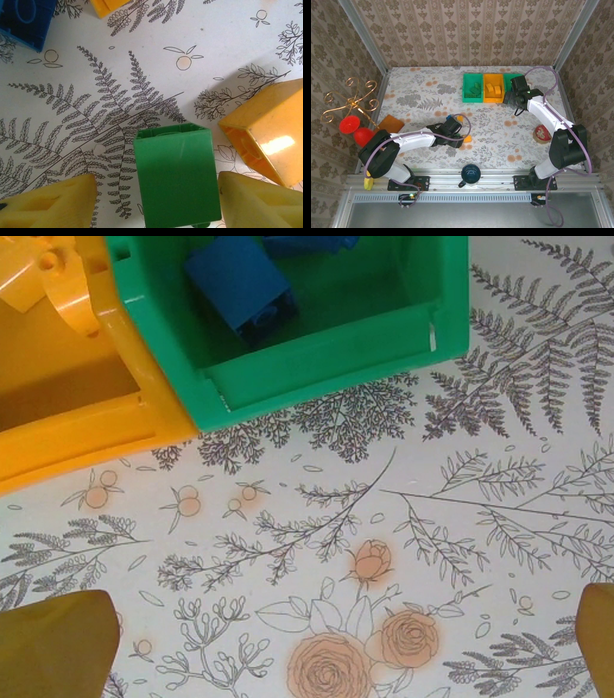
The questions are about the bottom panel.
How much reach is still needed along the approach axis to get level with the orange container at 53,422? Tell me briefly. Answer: 4.0 in in the pointing direction.
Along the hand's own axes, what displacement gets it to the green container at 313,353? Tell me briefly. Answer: Should be 0.4 in left, 0.9 in up and 4.4 in forward.
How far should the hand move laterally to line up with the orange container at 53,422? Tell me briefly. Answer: 4.6 in left.
